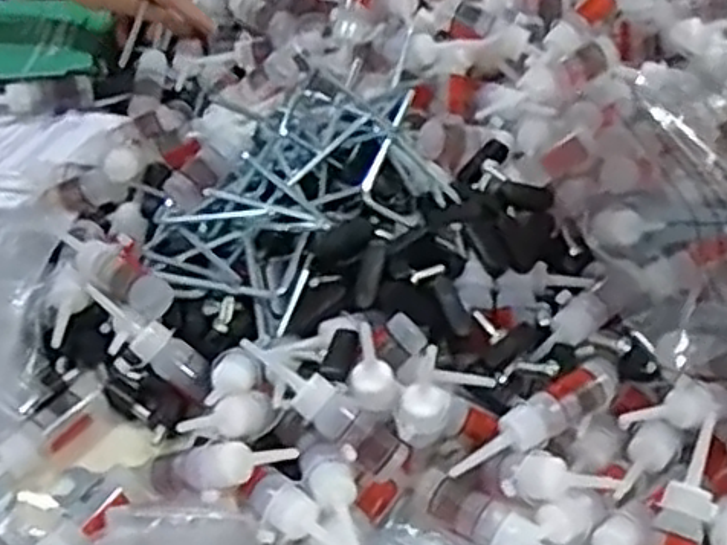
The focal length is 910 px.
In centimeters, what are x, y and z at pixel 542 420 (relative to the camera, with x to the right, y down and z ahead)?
(10.2, 8.4, 51.1)

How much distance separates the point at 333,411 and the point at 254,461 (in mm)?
52

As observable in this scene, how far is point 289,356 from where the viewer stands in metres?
0.551

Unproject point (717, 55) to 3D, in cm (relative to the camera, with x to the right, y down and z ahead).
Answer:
(28.0, -17.2, 72.3)

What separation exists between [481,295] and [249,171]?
182 millimetres

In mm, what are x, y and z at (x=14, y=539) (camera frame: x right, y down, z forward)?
(-188, 144, 482)

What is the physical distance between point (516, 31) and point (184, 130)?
0.264 m

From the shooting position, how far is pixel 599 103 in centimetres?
68.2

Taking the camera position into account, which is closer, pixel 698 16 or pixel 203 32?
pixel 698 16

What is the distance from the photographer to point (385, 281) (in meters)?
0.568

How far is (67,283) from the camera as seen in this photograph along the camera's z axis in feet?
1.919

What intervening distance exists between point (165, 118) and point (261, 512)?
0.375 m

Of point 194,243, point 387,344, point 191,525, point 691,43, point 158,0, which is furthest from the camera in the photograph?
point 158,0

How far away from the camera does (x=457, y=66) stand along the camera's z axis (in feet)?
2.309

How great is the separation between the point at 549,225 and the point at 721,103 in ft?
0.558

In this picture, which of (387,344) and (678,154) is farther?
(678,154)

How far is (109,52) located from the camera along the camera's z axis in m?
0.828

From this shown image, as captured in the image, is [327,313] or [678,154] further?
[678,154]

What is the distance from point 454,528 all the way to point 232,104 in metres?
0.353

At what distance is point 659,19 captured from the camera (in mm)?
733

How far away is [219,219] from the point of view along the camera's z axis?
628 mm

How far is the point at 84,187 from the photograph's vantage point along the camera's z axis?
26.22 inches

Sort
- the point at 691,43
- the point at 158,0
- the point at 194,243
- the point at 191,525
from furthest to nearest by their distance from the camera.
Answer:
the point at 158,0, the point at 691,43, the point at 194,243, the point at 191,525
